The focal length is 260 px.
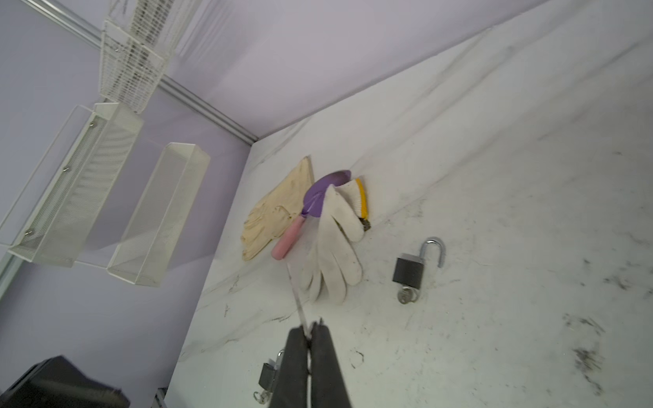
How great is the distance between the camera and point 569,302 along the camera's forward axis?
0.238 meters

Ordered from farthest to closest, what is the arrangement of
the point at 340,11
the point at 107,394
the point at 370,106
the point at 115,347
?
the point at 115,347
the point at 370,106
the point at 340,11
the point at 107,394

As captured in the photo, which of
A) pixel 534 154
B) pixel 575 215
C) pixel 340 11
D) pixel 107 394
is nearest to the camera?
pixel 107 394

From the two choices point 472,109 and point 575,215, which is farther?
point 472,109

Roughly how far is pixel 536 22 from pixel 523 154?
0.569 ft

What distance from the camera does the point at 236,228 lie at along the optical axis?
0.724 meters

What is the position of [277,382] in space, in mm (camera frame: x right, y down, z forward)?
(-13, 43, 71)

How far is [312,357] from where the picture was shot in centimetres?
7.9

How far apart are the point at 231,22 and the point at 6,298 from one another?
695 mm

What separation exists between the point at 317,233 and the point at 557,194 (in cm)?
32.4

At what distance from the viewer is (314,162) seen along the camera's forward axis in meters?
0.567

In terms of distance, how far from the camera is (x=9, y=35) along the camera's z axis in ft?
1.654

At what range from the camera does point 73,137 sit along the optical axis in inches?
22.14

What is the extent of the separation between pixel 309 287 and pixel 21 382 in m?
0.325

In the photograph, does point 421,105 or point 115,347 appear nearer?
point 421,105

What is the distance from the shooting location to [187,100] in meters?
0.749

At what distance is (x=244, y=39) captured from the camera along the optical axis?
53.1 cm

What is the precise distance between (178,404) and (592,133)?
830 mm

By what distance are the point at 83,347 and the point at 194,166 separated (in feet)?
1.504

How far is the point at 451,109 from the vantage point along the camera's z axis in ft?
1.246

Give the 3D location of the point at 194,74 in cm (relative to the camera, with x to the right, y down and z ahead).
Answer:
(-35.7, -32.9, 67.1)

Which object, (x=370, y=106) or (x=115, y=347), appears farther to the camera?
(x=115, y=347)

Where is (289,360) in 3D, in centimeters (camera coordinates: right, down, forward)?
(-1.1, 4.2, 7.7)
